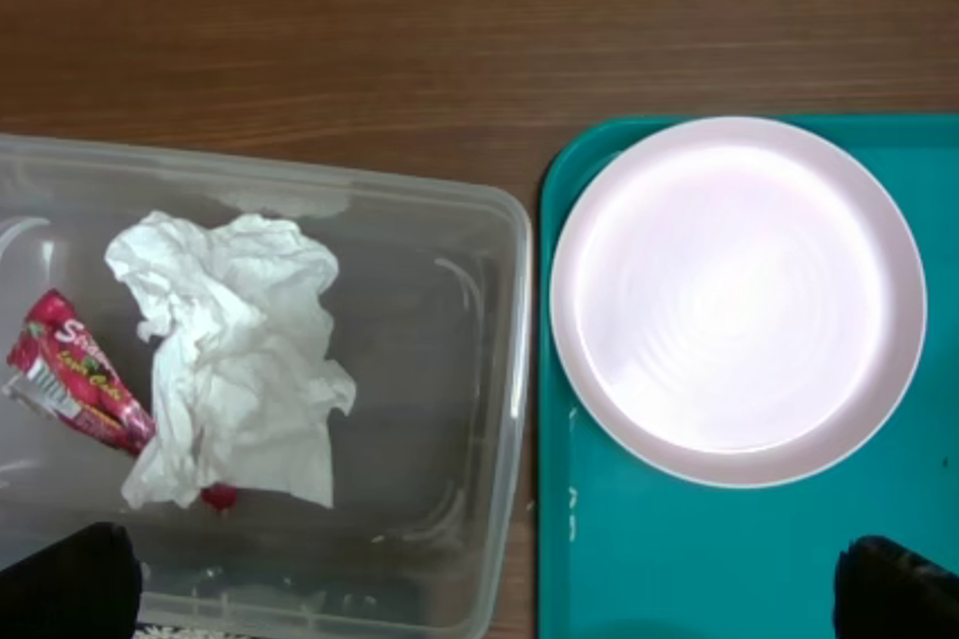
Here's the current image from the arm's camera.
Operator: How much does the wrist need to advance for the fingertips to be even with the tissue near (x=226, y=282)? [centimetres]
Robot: 24.6 centimetres.
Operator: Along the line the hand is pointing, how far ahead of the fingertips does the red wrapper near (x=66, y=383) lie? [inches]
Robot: 9.0 inches.
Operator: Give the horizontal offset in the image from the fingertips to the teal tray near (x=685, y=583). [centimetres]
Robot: Right 10.0 centimetres.
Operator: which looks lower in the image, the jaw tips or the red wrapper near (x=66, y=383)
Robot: The jaw tips.
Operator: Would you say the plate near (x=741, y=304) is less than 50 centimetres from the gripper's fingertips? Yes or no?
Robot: Yes.
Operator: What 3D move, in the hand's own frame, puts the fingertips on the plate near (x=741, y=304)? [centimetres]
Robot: Right 13.2 centimetres, then down 9.6 centimetres, then forward 27.5 centimetres.
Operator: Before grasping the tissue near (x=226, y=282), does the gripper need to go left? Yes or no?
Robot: Yes.
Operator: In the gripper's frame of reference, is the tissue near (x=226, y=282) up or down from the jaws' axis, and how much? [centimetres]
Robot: Down 7.1 centimetres.
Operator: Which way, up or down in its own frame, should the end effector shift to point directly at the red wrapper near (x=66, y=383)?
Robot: Down.
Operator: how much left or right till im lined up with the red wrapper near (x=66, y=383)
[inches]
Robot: Left 8.1 inches.
